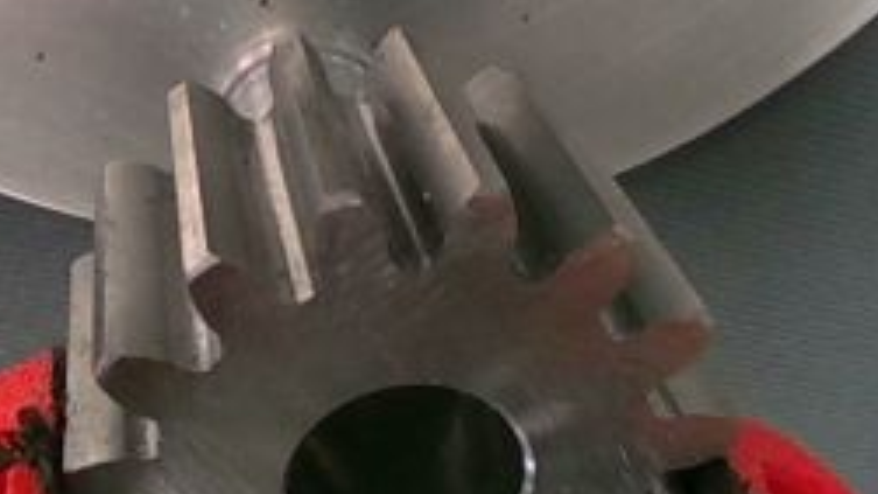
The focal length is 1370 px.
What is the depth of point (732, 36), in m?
0.123
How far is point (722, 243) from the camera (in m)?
0.147
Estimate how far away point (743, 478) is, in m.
0.082
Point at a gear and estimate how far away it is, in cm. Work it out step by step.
Pixel: (379, 352)
Edges: (66, 451), (691, 294)
Apparent size = √((691 − 66)² + (451 − 294)²) = 644 px
Actual size ≈ 3.8 cm
Depth = focal length × actual size / apparent size = 1370 × 3.8 / 644 = 8.1 cm
